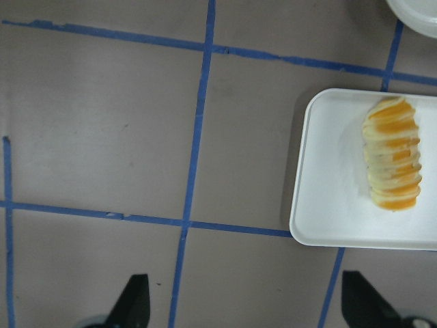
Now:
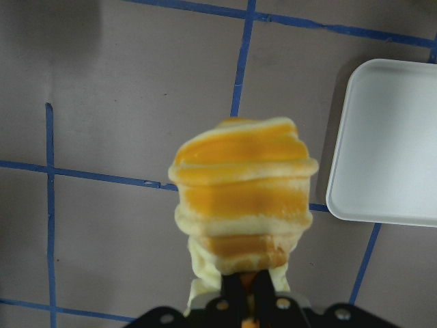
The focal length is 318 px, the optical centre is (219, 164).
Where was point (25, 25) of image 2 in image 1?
out of view
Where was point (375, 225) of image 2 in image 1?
[339, 249]
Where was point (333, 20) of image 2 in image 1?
[288, 53]
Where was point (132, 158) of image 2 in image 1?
[94, 189]
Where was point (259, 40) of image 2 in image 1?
[217, 72]
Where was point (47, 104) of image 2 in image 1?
[4, 138]
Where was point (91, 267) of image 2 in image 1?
[53, 303]
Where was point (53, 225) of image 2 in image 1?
[12, 261]
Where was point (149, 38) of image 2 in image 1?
[108, 71]
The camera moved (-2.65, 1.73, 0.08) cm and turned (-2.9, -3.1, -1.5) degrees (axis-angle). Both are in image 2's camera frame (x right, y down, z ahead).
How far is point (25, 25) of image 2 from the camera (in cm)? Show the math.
Same point in image 1: out of view, so can't triangulate
Depth ≈ 39.3 cm
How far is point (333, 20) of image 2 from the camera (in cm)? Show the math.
Same point in image 1: (288, 53)
Lens distortion: small
With the camera's turn undone = (288, 53) rotated by (2.9, 3.1, 1.5) degrees = (311, 35)
Disparity in x = 311 - 333 = -22 px
Pixels from centre = 311 - 219 = 92 px
Depth = (focal length * move right - pixels from centre * move ahead) / disparity = (318 * (-2.65) - 92 * 0.08) / (-22) = (-842.7 - 7.36) / (-22) = -850.06 / (-22) = 38.6 cm
